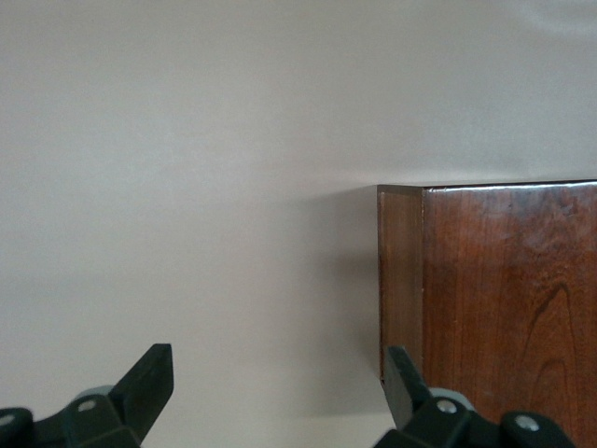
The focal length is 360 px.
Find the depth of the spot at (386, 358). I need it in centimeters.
14.7 centimeters

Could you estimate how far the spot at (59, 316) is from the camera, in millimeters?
610 millimeters

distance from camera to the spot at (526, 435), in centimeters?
9.1 centimeters

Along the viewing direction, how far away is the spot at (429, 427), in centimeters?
9.6 centimeters

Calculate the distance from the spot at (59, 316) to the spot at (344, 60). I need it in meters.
0.638 meters

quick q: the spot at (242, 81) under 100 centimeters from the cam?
yes

